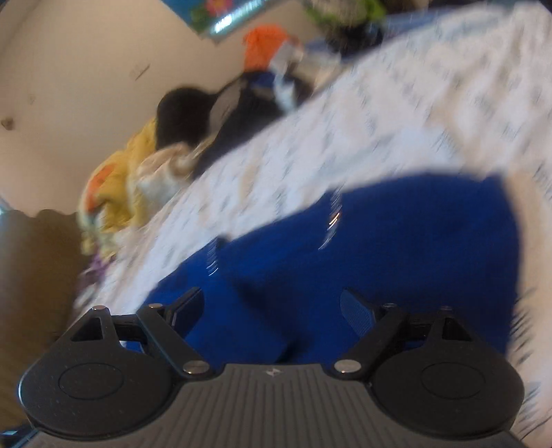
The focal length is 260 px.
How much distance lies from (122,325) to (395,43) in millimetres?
579

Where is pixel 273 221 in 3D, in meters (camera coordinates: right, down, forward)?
(-0.001, -0.010, 0.293)

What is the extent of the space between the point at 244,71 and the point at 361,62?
882mm

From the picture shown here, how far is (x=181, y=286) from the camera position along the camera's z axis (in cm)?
34.9

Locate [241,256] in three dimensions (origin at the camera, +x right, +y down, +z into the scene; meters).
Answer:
(-0.038, 0.031, 0.296)

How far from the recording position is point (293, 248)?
9.72 inches

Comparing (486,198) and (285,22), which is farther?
(285,22)

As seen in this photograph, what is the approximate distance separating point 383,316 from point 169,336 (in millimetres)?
73

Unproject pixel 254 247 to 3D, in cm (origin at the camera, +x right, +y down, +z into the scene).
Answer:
(-2.3, 1.9, 29.0)

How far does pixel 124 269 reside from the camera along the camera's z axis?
571mm

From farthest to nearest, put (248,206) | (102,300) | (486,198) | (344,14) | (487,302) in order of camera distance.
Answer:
(344,14) → (102,300) → (248,206) → (486,198) → (487,302)

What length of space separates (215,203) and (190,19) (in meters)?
1.927

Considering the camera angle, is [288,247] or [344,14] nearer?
[288,247]

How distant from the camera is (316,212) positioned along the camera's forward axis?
25.4cm

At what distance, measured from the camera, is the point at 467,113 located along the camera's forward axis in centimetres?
18.3

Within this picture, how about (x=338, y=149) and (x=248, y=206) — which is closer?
(x=338, y=149)

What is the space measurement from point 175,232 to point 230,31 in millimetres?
1875

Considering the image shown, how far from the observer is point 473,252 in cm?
12.3

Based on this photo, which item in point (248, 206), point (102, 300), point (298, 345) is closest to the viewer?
point (298, 345)

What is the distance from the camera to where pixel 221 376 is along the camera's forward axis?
53 millimetres

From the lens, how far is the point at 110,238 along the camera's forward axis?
0.806 m

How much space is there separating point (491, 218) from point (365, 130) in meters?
0.200

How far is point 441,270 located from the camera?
0.135 metres
